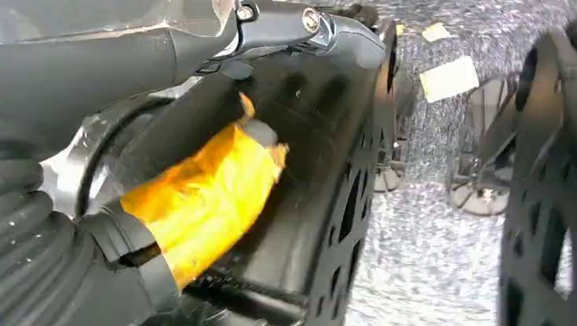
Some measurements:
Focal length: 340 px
[INFO] the spot at (425, 290) distance from lens: 591 mm
[INFO] the spot at (454, 83) to the spot at (525, 16) straight line: 122 mm
[INFO] depth reading for the spot at (454, 83): 509 mm
[INFO] the spot at (425, 290)–the spot at (382, 293) distance: 77 mm
[INFO] closer to camera (the spot at (382, 293) vs the spot at (525, 16)): the spot at (525, 16)
[INFO] the spot at (427, 284) z-depth: 587 mm
